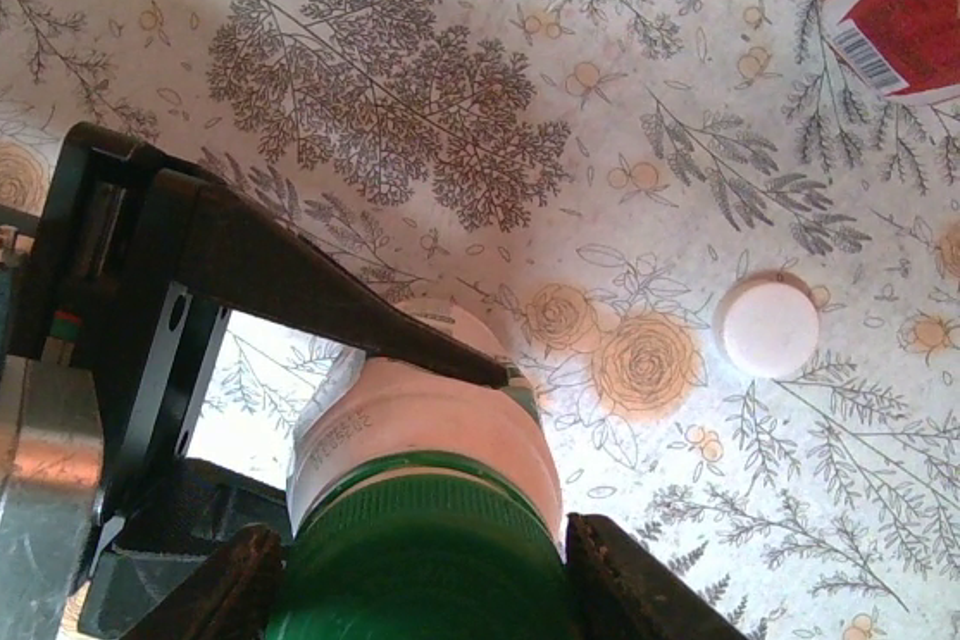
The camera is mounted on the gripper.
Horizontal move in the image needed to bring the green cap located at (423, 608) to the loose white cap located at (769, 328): right.
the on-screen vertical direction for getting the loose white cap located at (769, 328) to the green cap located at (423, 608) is down
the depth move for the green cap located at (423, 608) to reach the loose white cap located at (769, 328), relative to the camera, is farther
